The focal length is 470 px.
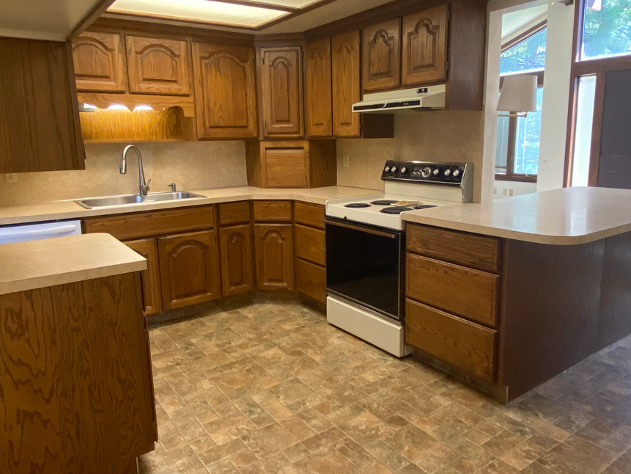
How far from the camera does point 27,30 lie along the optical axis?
1.42 m

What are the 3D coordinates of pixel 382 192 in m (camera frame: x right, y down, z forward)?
(0.54, -0.36, 3.77)

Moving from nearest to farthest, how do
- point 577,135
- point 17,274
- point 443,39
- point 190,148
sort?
1. point 17,274
2. point 443,39
3. point 190,148
4. point 577,135

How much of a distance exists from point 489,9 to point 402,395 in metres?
2.39

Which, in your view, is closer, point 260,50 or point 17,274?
point 17,274

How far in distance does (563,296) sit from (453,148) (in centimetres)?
125

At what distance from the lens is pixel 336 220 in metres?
3.23

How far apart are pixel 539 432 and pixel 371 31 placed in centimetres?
265

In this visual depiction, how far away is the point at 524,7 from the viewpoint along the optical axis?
2876 mm

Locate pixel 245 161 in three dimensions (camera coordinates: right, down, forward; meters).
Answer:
(-0.65, -0.70, 4.36)

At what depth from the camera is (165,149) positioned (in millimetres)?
3936

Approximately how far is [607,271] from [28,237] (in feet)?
11.5

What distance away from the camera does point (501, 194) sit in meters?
7.31

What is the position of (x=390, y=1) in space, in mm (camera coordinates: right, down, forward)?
(488, -1533, 3032)

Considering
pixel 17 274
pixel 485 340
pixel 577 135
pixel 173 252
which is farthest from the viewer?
pixel 577 135

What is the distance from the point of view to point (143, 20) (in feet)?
10.9

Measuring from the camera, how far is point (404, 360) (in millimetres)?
2841

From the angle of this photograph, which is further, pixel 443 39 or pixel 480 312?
pixel 443 39

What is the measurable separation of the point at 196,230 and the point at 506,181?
5588 mm

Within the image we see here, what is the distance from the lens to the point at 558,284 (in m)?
2.46

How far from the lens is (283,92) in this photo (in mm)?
3883

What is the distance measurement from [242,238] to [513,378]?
2231 mm

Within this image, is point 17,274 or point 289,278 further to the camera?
point 289,278
